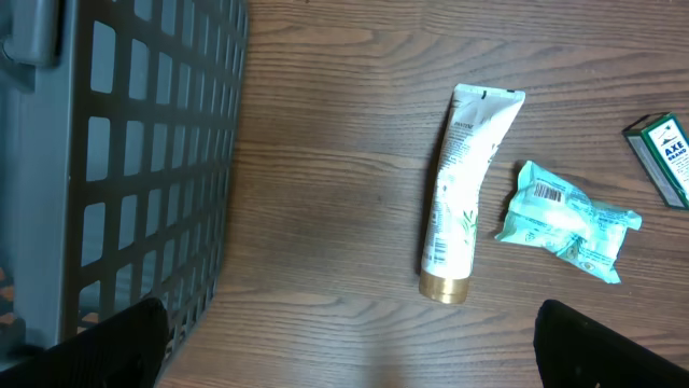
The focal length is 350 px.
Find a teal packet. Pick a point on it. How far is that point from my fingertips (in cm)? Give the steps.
Where the fingertips would meet: pixel (342, 318), depth ~ 9.5 cm
Teal packet: pixel (567, 224), depth ~ 32.1 cm
Forward = object depth - fingertip depth = 32.1 - 9.5 = 22.6 cm
Right of the fingertips ~ 20.6 cm
Down from the fingertips ~ -0.6 cm
Total distance = sqrt(forward**2 + right**2 + down**2) = sqrt(22.6**2 + 20.6**2 + (-0.6)**2) = 30.6 cm
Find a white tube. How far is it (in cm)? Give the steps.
Position in the image: (484, 108)
Edge pixels: (438, 299), (491, 88)
Apparent size = sqrt((491 - 438)**2 + (299 - 88)**2) = 218 px
Physical size ~ 20.3 cm
Depth = focal length * physical size / apparent size = 350 * 20.3 / 218 = 32.6 cm
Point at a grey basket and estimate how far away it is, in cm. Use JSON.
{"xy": [118, 116], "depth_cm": 14.9}
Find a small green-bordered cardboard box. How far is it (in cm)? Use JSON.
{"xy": [657, 136], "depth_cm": 32.0}
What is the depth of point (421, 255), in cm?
37.9
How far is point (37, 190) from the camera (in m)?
0.120
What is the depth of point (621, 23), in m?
0.335
